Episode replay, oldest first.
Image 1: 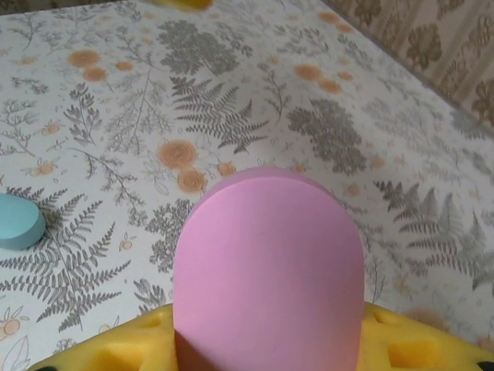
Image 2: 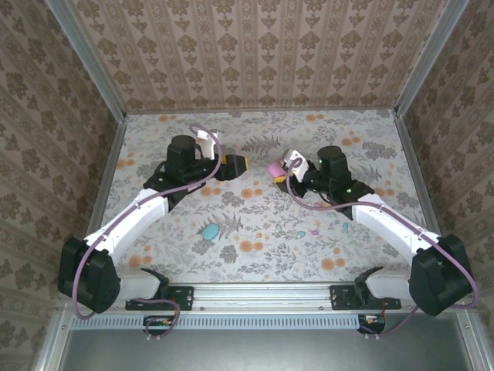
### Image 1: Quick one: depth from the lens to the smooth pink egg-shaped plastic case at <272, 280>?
Approximately 69mm.

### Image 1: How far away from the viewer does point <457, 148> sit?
About 442mm from the camera.

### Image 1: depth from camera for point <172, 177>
The camera is 372mm from point <172, 177>.

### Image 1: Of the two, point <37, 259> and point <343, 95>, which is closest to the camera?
Closer: point <37, 259>

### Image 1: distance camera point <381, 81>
That's 517mm.

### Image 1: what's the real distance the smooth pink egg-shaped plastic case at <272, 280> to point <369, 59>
It's about 560mm.

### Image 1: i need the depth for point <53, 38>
Its depth is about 508mm.

